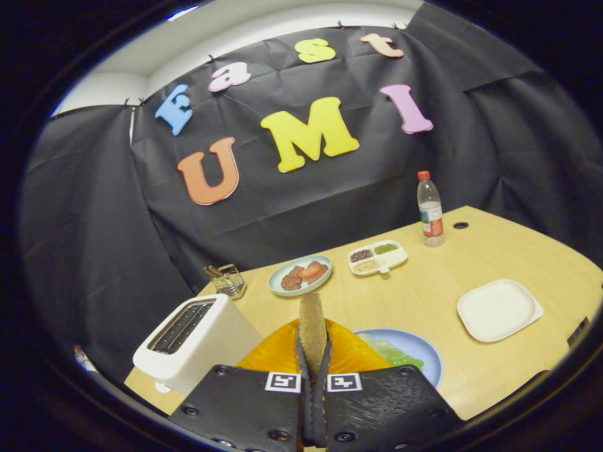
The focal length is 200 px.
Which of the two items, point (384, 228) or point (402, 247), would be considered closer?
point (402, 247)

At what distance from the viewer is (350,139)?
78.4cm

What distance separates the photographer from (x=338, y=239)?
2.924 feet

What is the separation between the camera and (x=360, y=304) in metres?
0.387

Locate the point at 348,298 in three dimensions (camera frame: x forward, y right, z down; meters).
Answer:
(0.424, 0.103, 0.189)

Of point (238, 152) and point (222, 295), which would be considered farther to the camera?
point (238, 152)

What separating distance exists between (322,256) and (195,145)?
88.6 cm

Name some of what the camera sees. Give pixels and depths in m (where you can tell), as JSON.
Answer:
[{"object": "blue plate", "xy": [423, 353], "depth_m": 0.180}, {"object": "white square plate", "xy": [497, 310]}, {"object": "white toaster", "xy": [189, 342], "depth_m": 0.165}, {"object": "divided white dish", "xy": [377, 257], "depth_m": 0.534}, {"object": "wire basket", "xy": [227, 280]}, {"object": "orange plate", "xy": [274, 357], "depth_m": 0.082}]

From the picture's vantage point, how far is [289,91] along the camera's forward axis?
2.457 ft

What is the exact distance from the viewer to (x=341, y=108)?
29.51 inches

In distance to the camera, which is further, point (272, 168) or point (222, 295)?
point (272, 168)

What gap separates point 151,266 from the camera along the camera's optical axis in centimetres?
77.6

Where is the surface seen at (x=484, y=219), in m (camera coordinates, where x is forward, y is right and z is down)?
(0.487, 0.635, -0.032)

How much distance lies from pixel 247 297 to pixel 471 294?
0.591 meters

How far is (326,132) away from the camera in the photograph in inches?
31.15

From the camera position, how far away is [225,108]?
796 millimetres

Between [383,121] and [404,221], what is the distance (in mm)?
539

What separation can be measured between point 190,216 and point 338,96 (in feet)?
3.207
